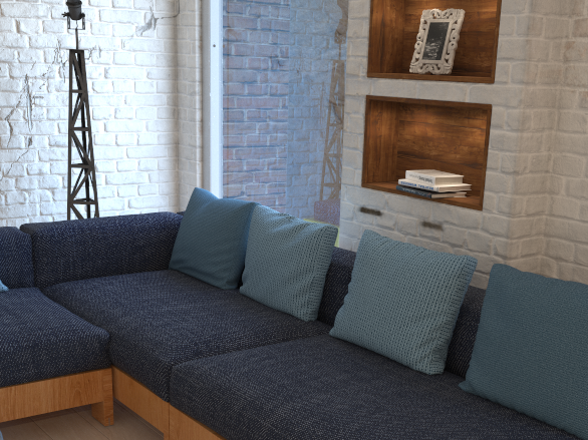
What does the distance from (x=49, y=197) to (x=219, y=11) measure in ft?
4.57

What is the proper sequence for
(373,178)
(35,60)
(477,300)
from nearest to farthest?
(477,300)
(373,178)
(35,60)

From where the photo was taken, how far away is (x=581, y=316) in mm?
2347

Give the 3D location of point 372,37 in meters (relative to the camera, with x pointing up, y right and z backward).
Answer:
(0.71, 0.31, -3.59)

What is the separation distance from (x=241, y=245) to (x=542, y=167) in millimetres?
1371

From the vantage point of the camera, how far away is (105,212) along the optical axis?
16.9 ft

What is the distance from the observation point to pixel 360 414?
7.98 feet

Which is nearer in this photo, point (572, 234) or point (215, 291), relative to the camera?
point (572, 234)

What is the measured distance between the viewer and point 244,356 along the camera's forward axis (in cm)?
294

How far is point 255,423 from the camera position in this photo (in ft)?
8.23

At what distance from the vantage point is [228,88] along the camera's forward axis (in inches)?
198

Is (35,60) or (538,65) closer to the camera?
(538,65)

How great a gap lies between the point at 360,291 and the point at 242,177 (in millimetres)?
2057

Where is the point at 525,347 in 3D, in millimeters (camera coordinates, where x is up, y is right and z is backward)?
(-363, 661, -2455)

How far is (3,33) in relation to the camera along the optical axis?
4709mm

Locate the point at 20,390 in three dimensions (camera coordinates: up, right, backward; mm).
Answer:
(-615, -986, -3129)

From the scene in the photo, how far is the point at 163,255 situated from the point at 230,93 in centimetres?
118

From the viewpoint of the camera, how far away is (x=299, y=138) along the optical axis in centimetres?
451

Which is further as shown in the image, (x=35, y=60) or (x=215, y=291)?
(x=35, y=60)

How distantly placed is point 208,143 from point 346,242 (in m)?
1.60

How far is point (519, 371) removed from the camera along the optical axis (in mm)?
2456

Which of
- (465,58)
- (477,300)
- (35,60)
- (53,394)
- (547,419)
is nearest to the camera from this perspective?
(547,419)

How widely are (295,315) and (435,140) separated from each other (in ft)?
2.96
